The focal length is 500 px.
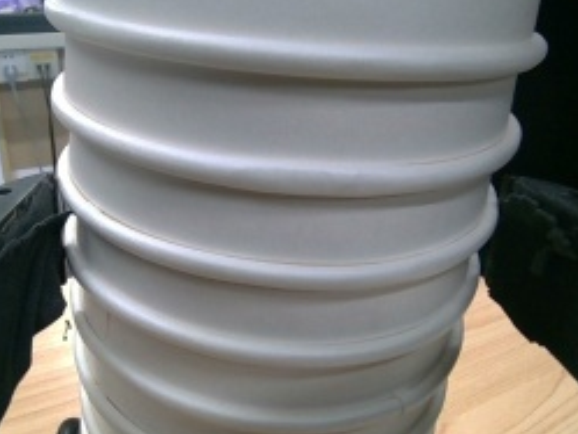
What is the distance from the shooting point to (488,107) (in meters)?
0.06

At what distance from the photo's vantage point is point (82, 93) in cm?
6.3

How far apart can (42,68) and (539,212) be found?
4.843 ft

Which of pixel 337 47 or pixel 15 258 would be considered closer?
pixel 337 47

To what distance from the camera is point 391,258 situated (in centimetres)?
6.5

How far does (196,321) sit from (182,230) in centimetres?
1.3

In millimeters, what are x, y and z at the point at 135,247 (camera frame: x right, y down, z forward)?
(-19, 4, 62)

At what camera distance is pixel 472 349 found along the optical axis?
1.254 feet

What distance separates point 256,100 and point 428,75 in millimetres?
18

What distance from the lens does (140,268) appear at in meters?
0.07

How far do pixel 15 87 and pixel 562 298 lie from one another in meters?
1.50

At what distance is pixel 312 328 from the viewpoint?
66 mm

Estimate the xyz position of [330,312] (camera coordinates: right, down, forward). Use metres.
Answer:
(0.005, 0.012, 0.066)

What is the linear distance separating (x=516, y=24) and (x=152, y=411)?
7.1cm

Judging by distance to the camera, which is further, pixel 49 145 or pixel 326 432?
pixel 49 145

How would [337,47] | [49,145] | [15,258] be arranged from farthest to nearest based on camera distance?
[49,145], [15,258], [337,47]

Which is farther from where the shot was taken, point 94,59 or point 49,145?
point 49,145

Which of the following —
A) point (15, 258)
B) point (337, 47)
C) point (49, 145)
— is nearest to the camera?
point (337, 47)

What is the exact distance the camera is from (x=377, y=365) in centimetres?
7.3

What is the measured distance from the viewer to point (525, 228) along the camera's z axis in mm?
93

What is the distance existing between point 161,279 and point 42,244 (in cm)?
2.9

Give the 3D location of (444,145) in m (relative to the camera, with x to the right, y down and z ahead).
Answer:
(0.018, -0.009, 0.061)

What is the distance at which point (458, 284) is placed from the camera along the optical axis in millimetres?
78
